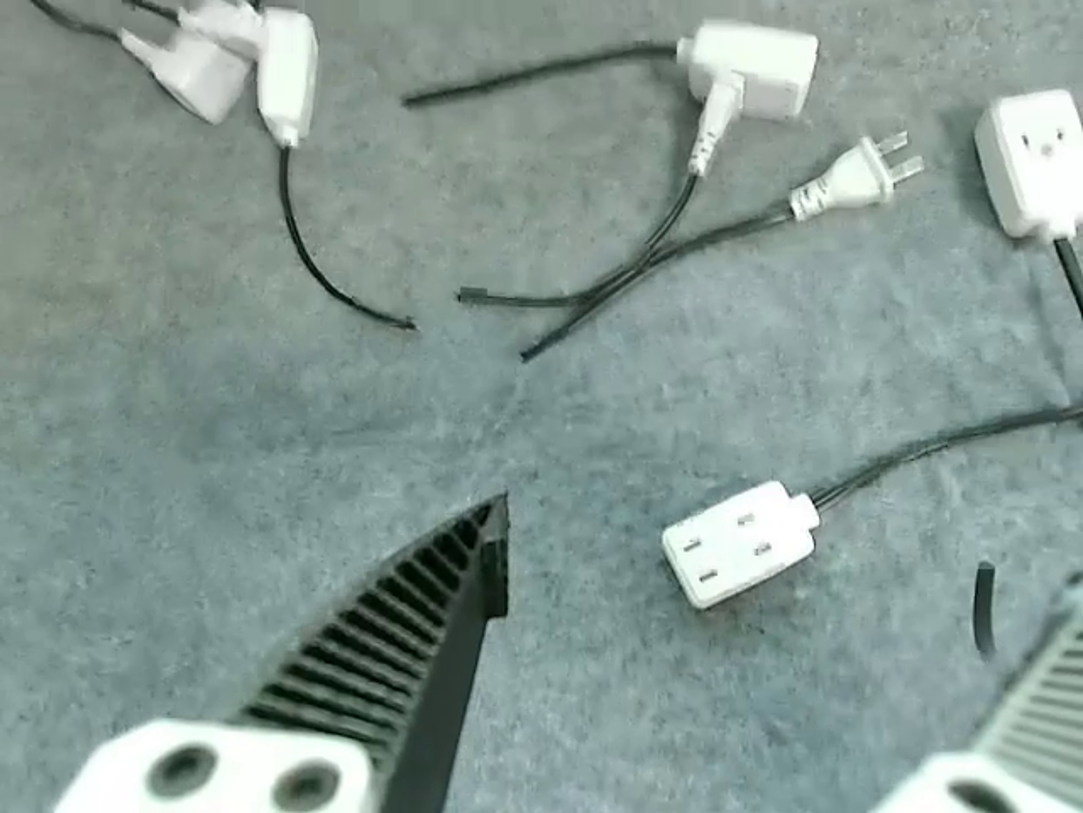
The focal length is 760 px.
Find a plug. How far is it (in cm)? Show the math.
Position in the image: (728, 549)
Edges: (675, 575), (813, 506)
Size in the image = sqrt((813 - 675)^2 + (575 - 506)^2) = 154 px
Actual size: about 5.7 cm
Distance from the camera = focal length * actual size / size in the image = 760 * 5.7 / 154 = 28.1 cm
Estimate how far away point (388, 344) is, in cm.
33.8
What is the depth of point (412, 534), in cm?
31.6
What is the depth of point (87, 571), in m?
0.340
